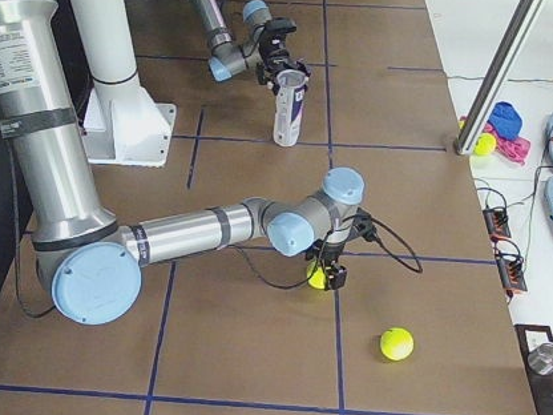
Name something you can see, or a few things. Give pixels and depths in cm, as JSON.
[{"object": "small metal cup", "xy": [548, 358], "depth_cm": 108.4}, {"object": "blue cloth", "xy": [507, 121], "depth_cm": 164.8}]
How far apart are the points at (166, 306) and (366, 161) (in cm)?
72.2
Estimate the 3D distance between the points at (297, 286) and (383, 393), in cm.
30.9
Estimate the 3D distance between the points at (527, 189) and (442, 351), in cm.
73.2
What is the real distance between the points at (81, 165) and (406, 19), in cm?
168.3
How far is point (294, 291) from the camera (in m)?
1.168
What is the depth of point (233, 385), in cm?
103.7
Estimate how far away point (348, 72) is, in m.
1.683
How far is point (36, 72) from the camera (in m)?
0.582
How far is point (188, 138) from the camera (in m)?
1.476
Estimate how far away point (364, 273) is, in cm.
120.0
